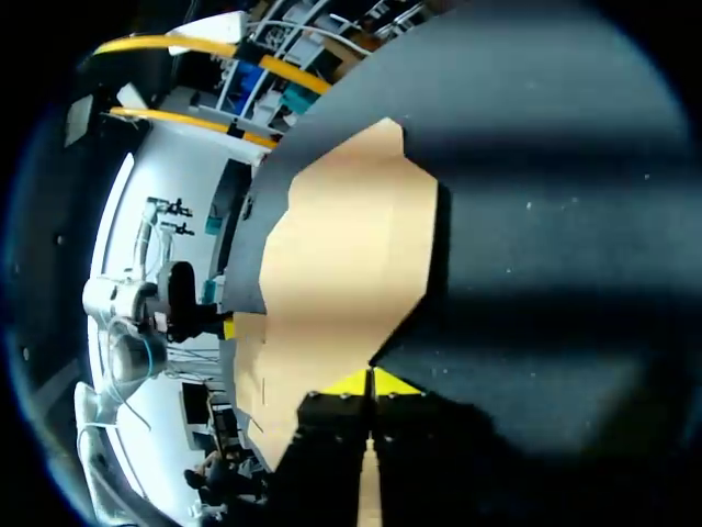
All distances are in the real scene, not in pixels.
From pixel (x=292, y=101) to pixel (x=418, y=203) it is 8 feet.
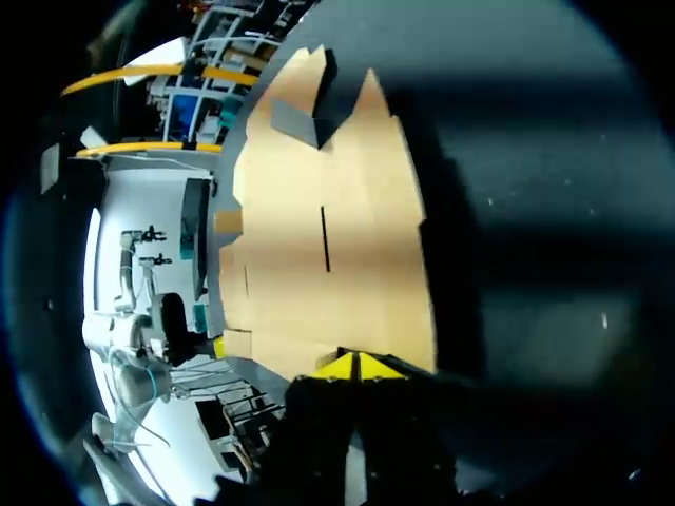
From pixel (x=201, y=160) to pixel (x=311, y=240) it is 12 feet.
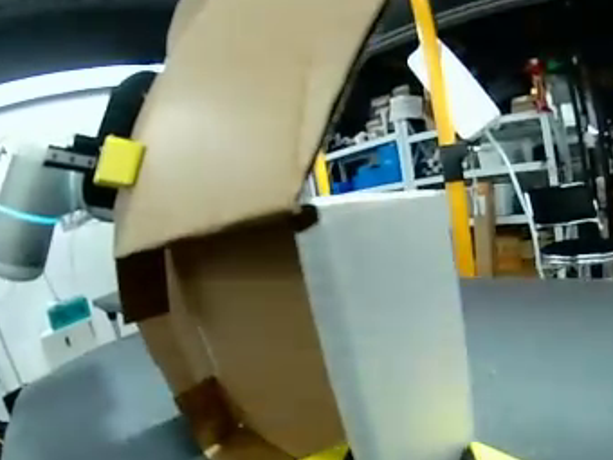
From pixel (x=372, y=444) to pixel (x=366, y=132) it is 12 feet.
